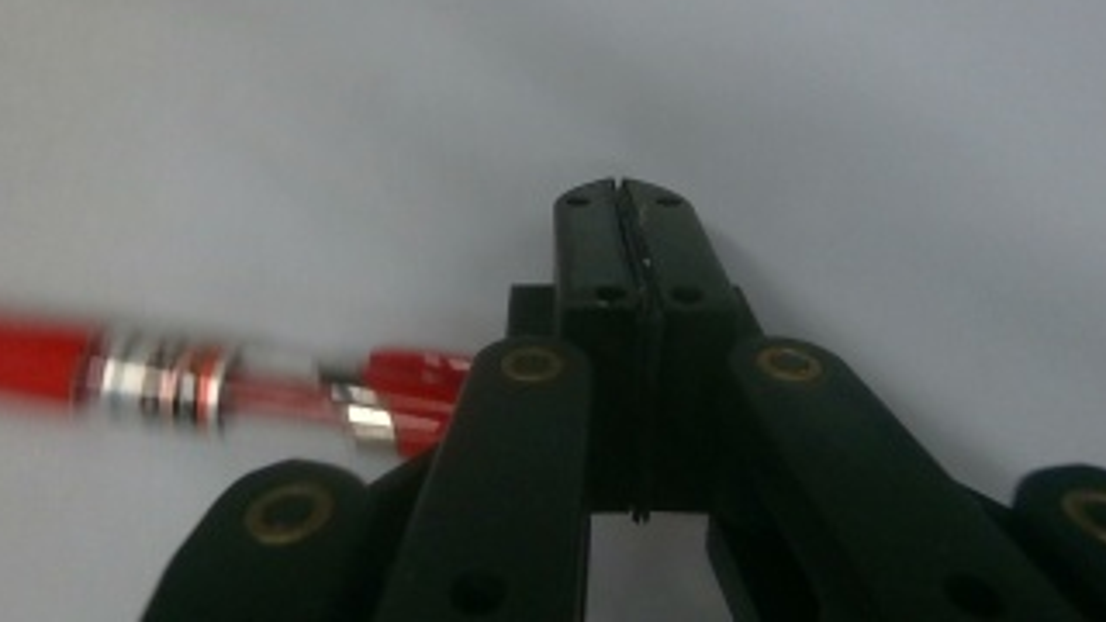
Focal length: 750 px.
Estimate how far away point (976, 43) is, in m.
0.129
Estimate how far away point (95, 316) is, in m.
0.110
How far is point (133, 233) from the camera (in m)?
0.114
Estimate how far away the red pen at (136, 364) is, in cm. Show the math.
Actual size: about 1.2 cm
Edge pixels: (132, 412), (140, 329)
Size in the image = sqrt((140 - 132)^2 + (412 - 329)^2) = 83 px
Distance = focal length * actual size / size in the image = 750 * 1.2 / 83 = 10.8 cm
